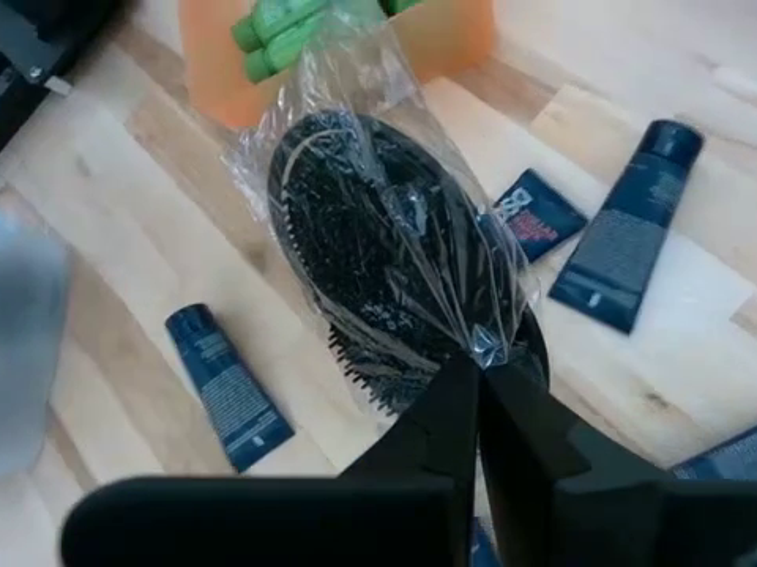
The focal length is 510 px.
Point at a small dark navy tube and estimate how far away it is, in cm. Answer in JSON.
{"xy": [604, 277], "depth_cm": 26.2}
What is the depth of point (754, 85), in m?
0.267
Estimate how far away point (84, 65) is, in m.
0.448
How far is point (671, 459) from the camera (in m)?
0.242
